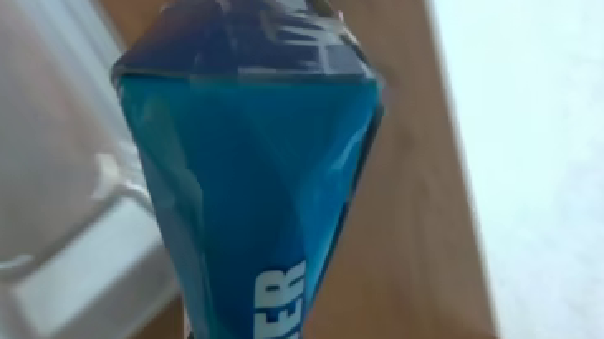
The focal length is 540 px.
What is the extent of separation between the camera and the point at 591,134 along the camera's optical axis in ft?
1.504

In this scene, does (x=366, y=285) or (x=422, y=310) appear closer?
(x=366, y=285)

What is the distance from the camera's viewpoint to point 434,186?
626mm

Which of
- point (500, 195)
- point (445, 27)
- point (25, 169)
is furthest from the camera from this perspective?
point (500, 195)

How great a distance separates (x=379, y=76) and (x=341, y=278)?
204 millimetres

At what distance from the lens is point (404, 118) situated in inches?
21.97

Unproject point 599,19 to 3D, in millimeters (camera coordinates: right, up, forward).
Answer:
(206, 105, 390)

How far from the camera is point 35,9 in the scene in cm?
29.2

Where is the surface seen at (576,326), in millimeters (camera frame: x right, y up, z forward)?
(307, -177, 646)

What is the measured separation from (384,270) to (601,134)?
25.2 cm

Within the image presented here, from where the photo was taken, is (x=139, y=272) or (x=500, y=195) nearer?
(x=139, y=272)

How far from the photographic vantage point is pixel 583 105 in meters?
0.445

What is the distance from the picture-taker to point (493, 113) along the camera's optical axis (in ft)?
1.687

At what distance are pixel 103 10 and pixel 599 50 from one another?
1.142 ft

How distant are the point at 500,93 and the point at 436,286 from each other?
286 mm

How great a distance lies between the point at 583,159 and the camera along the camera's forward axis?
481 millimetres

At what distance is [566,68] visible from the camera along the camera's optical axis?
43.4 centimetres

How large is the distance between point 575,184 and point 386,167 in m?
0.167

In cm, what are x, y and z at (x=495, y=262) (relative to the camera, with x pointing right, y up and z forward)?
(22.8, -11.0, 67.1)

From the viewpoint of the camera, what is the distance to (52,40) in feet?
0.995

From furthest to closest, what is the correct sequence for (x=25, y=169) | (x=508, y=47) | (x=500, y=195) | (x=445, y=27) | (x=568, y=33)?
(x=500, y=195), (x=445, y=27), (x=508, y=47), (x=568, y=33), (x=25, y=169)

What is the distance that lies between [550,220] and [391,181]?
15.8cm

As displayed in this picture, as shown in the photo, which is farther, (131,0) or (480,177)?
(480,177)
